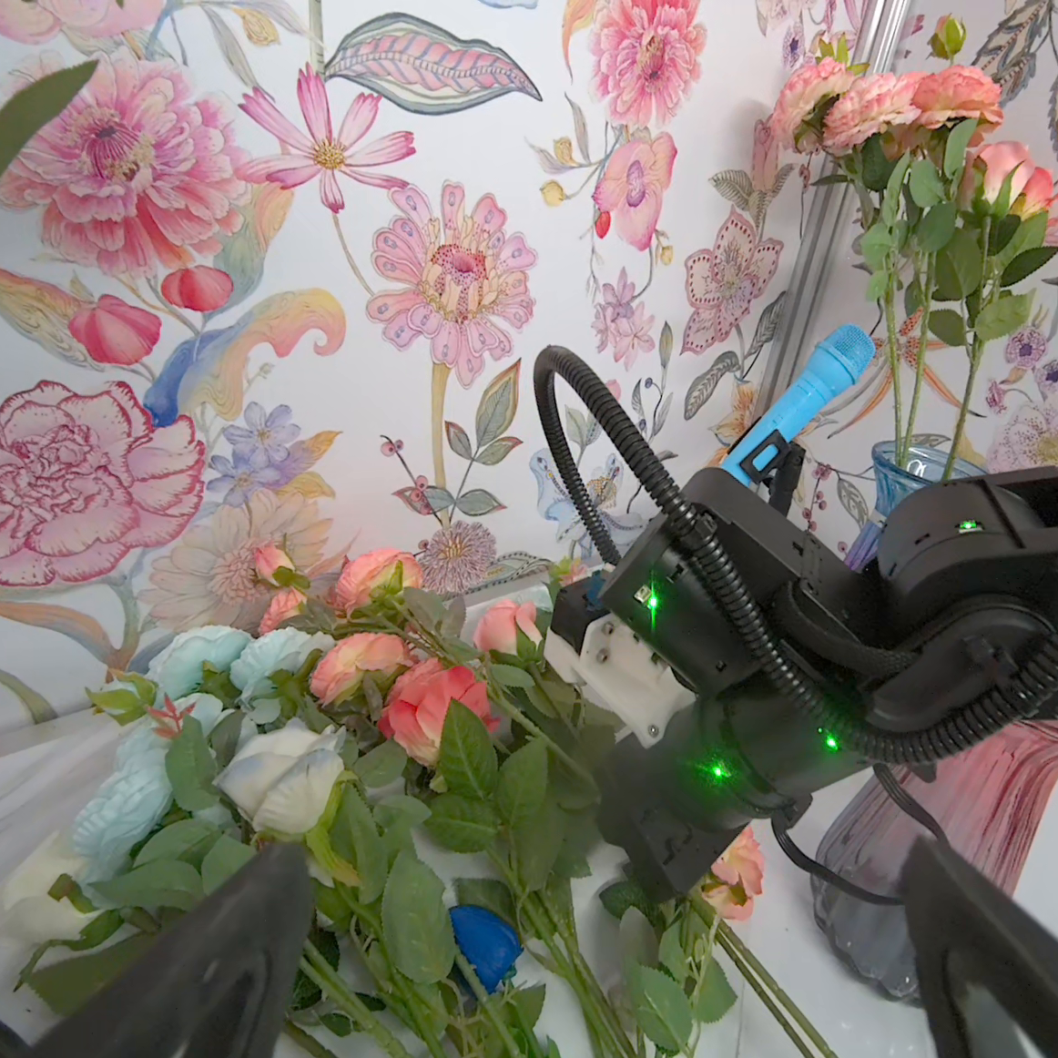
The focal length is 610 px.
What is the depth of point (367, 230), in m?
0.442
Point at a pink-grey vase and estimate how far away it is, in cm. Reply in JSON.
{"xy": [990, 794], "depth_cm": 29.9}
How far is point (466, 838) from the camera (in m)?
0.373
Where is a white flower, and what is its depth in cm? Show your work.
Position in the image: (279, 779)
Opposite edges: (259, 737), (324, 808)
Apparent size = √((324 − 259)² + (808 − 737)²) = 96 px
True size ≈ 5.0 cm
Depth = focal length × true size / apparent size = 610 × 5.0 / 96 = 31.8 cm
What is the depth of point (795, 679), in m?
0.216
